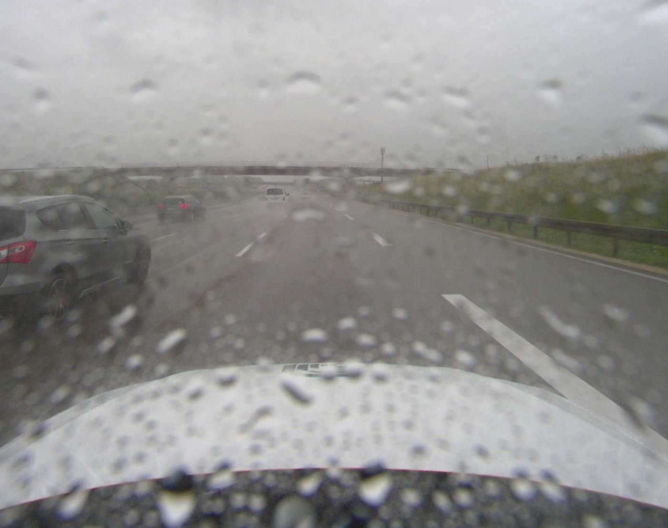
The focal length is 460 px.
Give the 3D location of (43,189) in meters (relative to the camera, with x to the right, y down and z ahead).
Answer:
(-11.96, -2.99, 18.14)

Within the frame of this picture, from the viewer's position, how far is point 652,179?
1742 centimetres

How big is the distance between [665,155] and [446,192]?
881 inches

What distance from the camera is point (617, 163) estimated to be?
2121 centimetres

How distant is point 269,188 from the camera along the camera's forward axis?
38.3 m

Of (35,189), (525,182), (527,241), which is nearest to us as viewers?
(527,241)

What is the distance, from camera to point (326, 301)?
6.53 meters

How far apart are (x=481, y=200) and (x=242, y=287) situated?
26.4 metres

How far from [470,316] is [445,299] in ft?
2.89

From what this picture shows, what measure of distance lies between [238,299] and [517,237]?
36.2ft

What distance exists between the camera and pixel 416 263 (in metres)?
9.86

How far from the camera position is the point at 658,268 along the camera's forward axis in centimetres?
912

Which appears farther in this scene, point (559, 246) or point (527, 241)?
point (527, 241)

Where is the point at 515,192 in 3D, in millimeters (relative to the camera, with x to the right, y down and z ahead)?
(10777, -4256, 27499)

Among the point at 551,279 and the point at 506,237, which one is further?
the point at 506,237

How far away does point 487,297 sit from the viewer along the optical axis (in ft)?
22.1

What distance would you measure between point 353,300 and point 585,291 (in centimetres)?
334

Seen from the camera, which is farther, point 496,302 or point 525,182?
point 525,182

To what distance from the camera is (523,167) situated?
98.7ft

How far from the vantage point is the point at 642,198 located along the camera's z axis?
16.6 metres

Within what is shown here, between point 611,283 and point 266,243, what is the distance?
8864 mm

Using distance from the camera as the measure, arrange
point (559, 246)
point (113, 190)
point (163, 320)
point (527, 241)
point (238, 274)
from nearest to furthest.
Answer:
point (163, 320)
point (238, 274)
point (559, 246)
point (527, 241)
point (113, 190)

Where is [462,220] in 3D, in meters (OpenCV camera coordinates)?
(6.38, -2.18, 23.04)
